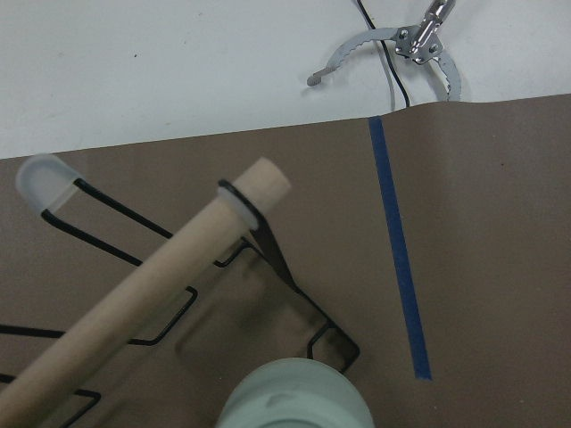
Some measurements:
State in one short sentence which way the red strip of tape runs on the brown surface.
The strip of tape is blue, not red, and it runs roughly from the top to the bottom of the photo.
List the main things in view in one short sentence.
A wooden rod, a black wire rack, a pale rounded object, a strip of tape and a metal claw-like tool are visible on a brown and white surface.
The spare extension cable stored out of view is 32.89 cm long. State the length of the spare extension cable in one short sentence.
The spare extension cable is 32.89 cm long.
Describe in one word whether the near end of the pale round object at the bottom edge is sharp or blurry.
Blurry
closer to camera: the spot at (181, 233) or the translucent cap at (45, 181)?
the spot at (181, 233)
